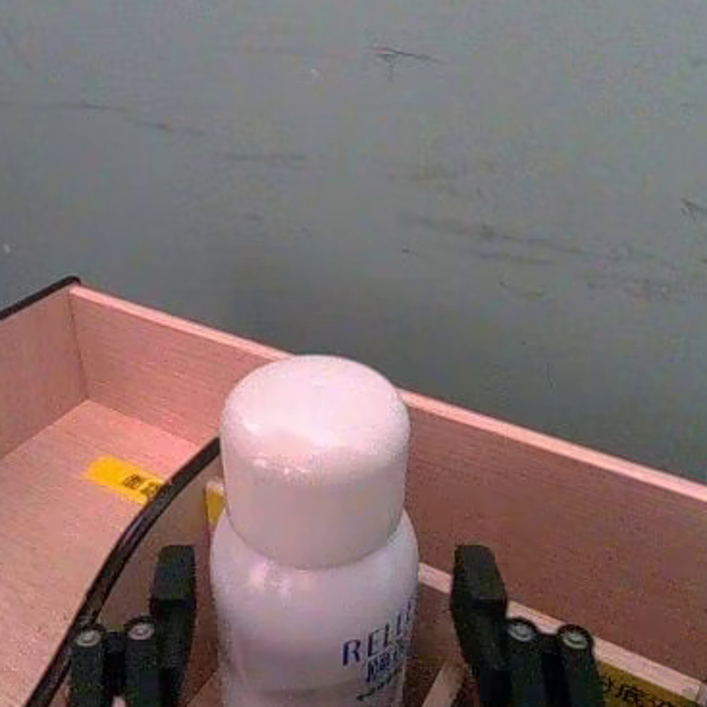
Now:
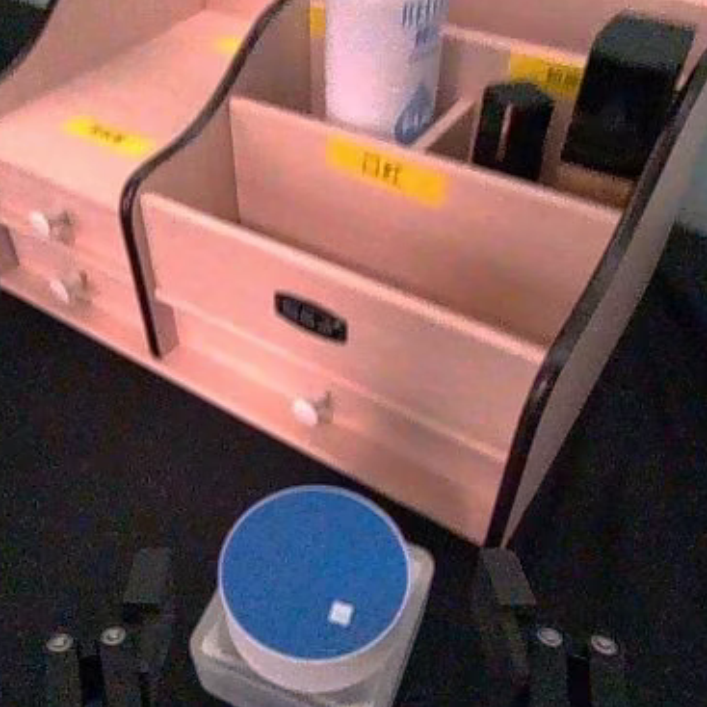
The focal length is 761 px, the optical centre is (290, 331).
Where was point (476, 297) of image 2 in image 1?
out of view
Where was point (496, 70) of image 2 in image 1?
hidden
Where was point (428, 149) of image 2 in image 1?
out of view
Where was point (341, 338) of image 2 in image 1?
out of view
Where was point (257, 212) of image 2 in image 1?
out of view
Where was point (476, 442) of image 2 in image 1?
out of view
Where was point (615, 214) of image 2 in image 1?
out of view
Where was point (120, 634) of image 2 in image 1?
on the gripper
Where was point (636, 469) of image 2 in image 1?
out of view
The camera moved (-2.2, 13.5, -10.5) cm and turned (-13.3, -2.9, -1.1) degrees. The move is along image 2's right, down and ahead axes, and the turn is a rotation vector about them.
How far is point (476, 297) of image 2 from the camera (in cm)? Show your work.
Same point in image 1: out of view, so can't triangulate
Depth ~ 29.1 cm
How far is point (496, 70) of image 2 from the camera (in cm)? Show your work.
Same point in image 1: hidden, so can't triangulate
Depth ~ 29.6 cm
